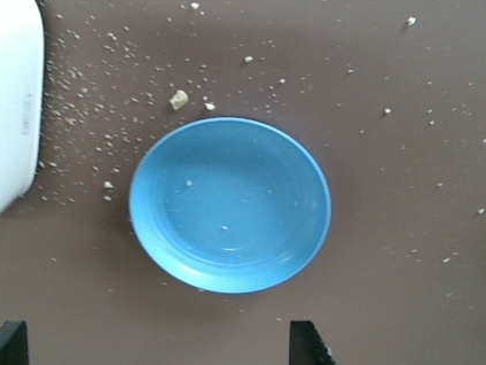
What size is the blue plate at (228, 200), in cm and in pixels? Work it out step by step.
Actual size ≈ 19.5 cm
Edge pixels: (130, 204), (329, 204)
Size in the image = 329 - 130 = 199 px
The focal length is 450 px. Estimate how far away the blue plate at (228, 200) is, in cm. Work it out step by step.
Depth = focal length × actual size / size in the image = 450 × 19.5 / 199 = 44.1 cm
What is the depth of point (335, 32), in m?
0.384
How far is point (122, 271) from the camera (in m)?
0.514
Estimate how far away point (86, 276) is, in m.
0.523
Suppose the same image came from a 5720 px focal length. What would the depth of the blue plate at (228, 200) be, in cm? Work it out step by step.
Depth = focal length × actual size / size in the image = 5720 × 19.5 / 199 = 560.5 cm
